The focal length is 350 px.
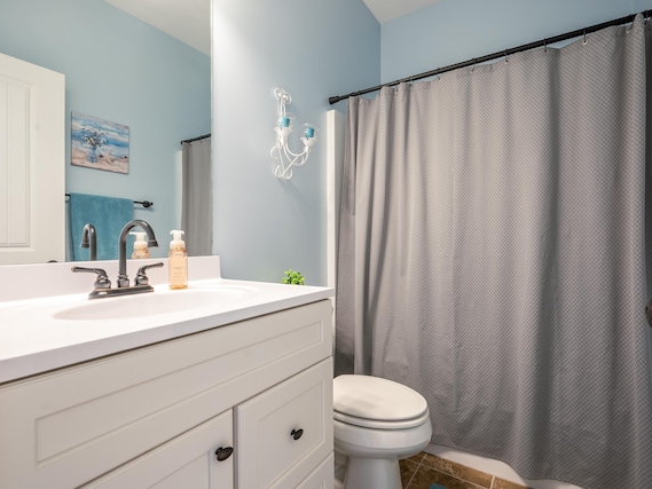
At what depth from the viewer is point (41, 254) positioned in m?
0.93

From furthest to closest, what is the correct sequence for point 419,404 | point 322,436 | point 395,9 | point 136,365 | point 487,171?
point 395,9 > point 487,171 > point 419,404 > point 322,436 > point 136,365

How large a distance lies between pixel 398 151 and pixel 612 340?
1.23 meters

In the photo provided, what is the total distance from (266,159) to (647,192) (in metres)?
1.49

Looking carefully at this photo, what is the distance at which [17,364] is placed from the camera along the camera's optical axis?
1.57 ft

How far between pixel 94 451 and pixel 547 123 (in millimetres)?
1780

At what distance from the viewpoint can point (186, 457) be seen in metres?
0.66

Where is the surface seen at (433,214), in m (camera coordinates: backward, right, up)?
(-1.72, 0.54, 0.15)

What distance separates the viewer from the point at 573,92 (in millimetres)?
1412

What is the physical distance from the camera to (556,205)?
1465 mm

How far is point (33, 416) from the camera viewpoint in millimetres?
491

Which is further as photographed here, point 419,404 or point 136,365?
point 419,404

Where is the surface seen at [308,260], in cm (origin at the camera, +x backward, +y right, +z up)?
(-178, -8, -8)

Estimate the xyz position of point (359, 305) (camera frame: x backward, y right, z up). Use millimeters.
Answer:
(-1862, 180, -323)

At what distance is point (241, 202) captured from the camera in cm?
141

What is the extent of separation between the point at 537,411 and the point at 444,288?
25.2 inches

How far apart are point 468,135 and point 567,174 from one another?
1.50 feet

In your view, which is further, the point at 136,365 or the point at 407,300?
the point at 407,300

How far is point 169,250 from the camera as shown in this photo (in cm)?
121

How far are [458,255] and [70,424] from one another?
60.2 inches

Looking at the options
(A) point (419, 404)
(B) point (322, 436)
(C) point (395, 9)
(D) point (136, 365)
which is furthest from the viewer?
(C) point (395, 9)

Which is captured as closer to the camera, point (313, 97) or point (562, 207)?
point (562, 207)

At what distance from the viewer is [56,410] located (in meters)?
0.51
